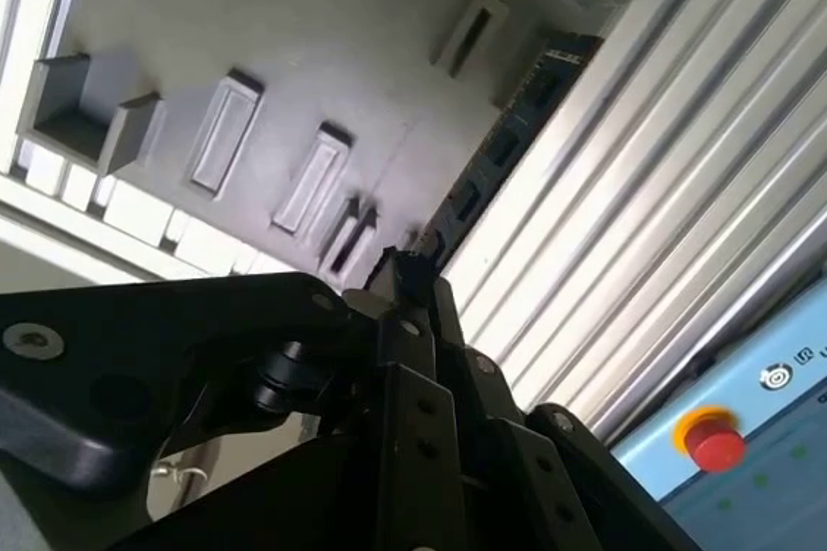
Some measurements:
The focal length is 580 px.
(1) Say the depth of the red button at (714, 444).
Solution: ~318 millimetres
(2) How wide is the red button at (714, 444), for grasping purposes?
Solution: ~31 millimetres
